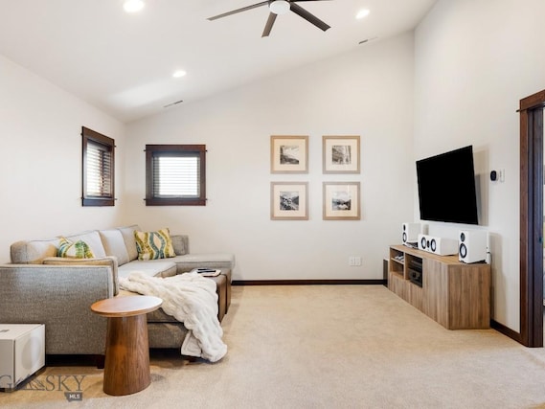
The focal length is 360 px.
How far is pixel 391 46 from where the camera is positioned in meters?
5.45

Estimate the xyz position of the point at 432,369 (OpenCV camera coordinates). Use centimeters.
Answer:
(118, 122, 265)

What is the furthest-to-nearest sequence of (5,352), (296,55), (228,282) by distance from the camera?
(296,55) → (228,282) → (5,352)

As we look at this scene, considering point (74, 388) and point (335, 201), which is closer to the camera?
point (74, 388)

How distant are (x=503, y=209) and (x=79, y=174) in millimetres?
4542

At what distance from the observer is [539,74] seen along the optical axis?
2.94 meters

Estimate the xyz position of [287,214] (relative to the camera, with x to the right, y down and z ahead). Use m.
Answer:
(0.23, 0.15, 5.47)

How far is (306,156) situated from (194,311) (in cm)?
333

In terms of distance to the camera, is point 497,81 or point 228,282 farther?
point 228,282

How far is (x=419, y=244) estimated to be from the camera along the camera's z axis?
15.1ft

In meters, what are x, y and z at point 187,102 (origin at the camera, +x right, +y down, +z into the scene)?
(-1.28, -1.53, 5.44)

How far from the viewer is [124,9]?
285 centimetres

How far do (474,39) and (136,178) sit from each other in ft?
15.7

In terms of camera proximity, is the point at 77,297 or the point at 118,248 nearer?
the point at 77,297

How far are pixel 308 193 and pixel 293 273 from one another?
123cm

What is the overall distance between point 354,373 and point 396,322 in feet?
4.43

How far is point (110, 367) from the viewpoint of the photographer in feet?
7.59

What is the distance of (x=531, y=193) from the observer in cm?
304

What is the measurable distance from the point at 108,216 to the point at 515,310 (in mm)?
4882

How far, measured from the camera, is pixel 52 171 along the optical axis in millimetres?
3673

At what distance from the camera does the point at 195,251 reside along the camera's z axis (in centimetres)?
550

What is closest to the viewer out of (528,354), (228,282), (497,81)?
(528,354)

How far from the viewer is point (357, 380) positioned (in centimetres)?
247
